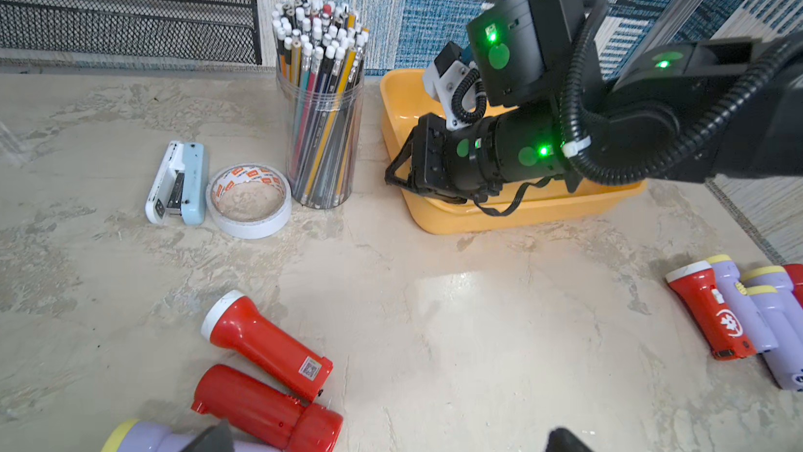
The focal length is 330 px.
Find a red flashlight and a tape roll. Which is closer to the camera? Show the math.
Red flashlight: at (236, 327), depth ≈ 28.5 cm
Tape roll: at (232, 176), depth ≈ 39.4 cm
Comparison: 28.5 < 39.4
Answer: red flashlight
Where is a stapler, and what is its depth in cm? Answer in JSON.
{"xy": [177, 192], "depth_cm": 36.0}
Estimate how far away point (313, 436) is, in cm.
25.7
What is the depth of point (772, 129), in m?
0.17
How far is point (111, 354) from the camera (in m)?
0.29
